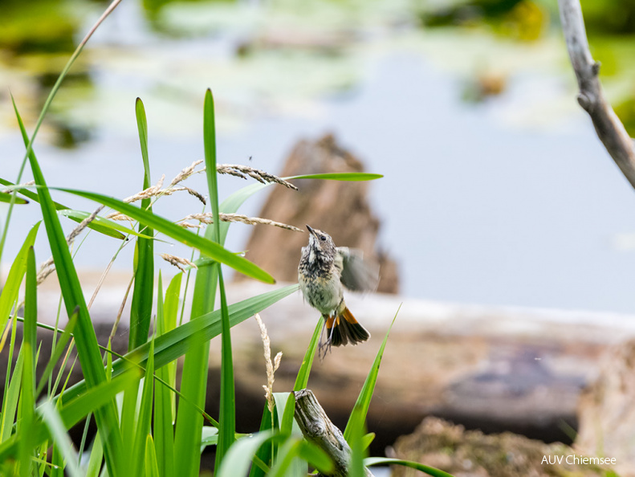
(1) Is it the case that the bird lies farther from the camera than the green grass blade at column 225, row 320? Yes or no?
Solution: yes
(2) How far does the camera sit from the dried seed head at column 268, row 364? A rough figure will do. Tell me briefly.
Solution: 0.85m, roughly.
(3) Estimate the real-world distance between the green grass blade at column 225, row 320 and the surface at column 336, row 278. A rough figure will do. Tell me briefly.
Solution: That's roughly 0.24m.
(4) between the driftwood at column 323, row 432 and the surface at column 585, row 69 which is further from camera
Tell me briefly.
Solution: The surface at column 585, row 69 is further.
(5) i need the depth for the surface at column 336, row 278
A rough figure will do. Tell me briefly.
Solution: 1.04m from the camera.
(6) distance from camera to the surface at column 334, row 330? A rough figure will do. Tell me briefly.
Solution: That's 1.10m.
